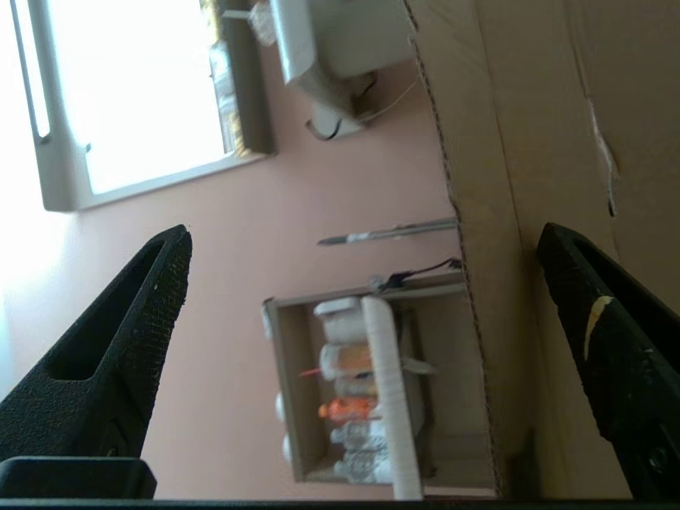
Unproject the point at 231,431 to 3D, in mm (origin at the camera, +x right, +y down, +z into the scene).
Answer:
(-301, 487, 1241)

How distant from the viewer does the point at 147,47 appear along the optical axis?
4.387ft

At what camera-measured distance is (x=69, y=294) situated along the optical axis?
1422 millimetres

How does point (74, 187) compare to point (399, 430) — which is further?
point (74, 187)

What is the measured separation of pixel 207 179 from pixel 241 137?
19.0 cm

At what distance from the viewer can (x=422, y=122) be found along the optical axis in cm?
112.6

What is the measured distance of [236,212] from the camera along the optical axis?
4.147 ft

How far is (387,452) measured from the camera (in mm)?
916

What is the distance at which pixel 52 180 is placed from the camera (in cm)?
136.9

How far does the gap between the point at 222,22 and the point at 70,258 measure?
0.87 metres

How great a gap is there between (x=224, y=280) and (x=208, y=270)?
0.194ft

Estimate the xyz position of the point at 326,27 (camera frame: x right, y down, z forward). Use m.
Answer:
(-0.027, -0.453, 0.904)

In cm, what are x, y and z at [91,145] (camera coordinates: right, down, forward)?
(-78.1, -34.3, 139.9)

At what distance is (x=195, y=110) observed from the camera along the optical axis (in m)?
1.28

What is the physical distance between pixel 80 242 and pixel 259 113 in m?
0.72

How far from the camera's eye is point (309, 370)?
110.6 centimetres

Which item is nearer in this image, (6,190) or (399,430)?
(399,430)

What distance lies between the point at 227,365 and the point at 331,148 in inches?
25.73

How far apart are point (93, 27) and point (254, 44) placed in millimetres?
573

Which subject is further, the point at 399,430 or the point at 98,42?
the point at 98,42

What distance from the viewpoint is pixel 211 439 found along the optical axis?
125.9cm
